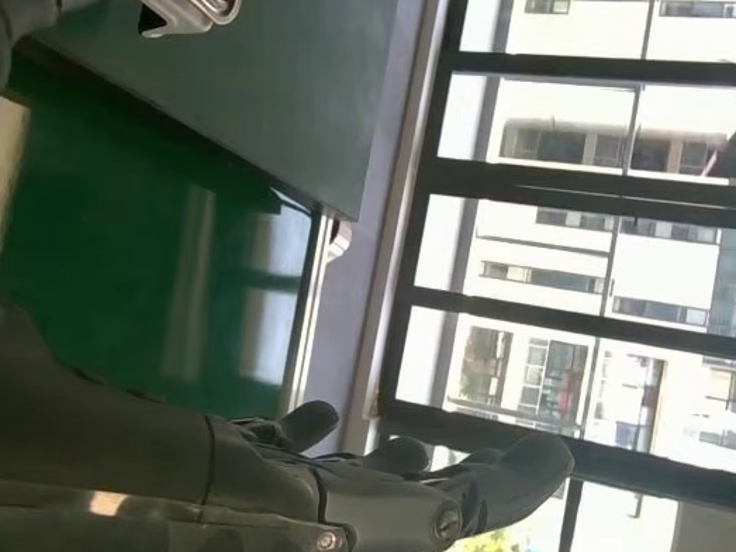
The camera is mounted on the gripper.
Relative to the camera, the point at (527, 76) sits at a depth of 2.9 meters.
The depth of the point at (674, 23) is 2.7 meters.
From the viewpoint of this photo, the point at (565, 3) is 2.9 meters away.
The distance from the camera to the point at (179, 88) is 0.4 meters.
